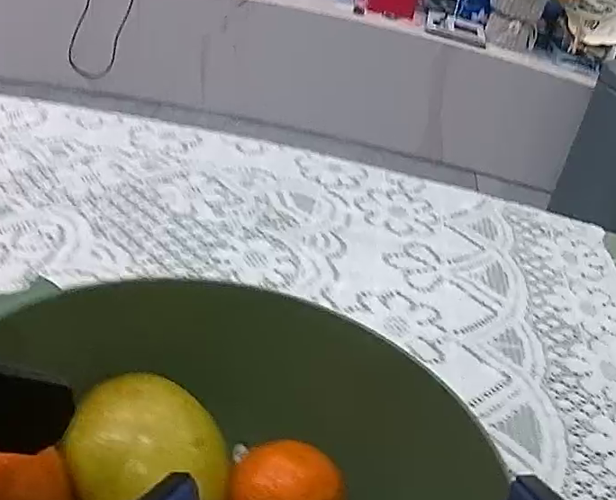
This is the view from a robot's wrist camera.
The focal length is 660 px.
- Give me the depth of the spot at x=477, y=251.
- Roughly 482 mm.
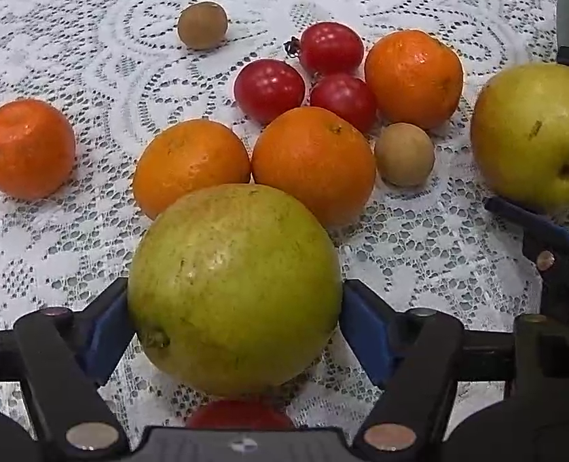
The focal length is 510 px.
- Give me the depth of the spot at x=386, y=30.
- Roughly 274 mm.
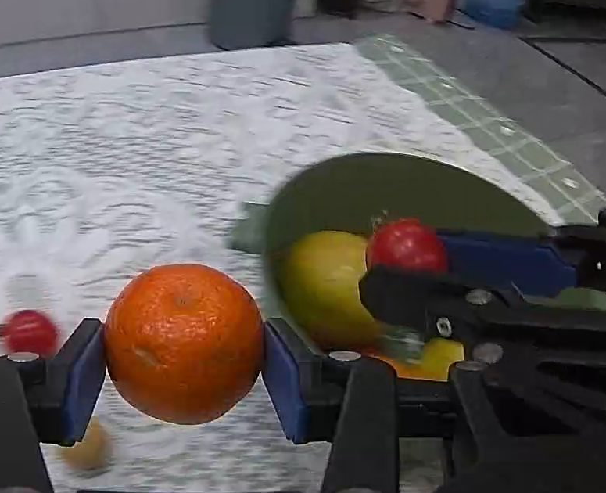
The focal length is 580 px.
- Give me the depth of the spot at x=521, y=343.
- Roughly 130 mm.
